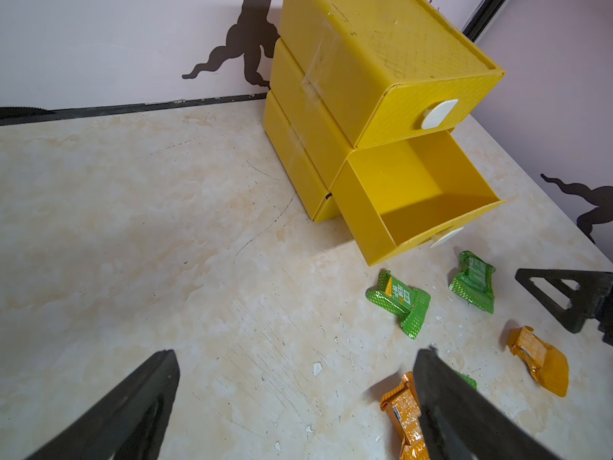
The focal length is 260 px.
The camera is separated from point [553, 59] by 24.3 inches.
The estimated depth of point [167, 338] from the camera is 10.9 inches.
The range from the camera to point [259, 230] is 14.5 inches.
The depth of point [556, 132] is 25.6 inches.
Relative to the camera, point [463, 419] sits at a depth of 2.9 inches.
